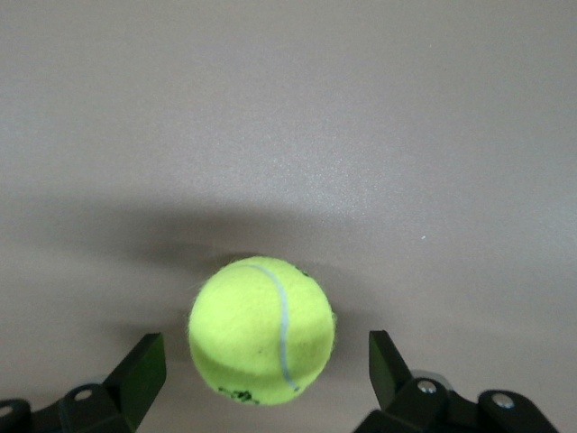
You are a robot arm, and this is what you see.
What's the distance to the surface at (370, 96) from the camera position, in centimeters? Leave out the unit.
19.4

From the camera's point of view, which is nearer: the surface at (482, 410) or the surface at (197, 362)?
surface at (482, 410)

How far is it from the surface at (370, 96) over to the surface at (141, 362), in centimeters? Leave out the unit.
17.1

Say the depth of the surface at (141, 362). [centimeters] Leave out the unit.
12.8

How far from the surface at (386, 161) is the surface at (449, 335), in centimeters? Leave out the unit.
10.8

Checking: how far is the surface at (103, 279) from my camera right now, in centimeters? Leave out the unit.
18.5

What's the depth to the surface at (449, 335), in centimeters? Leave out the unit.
20.2

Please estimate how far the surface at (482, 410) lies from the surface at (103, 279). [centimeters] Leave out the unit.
17.9

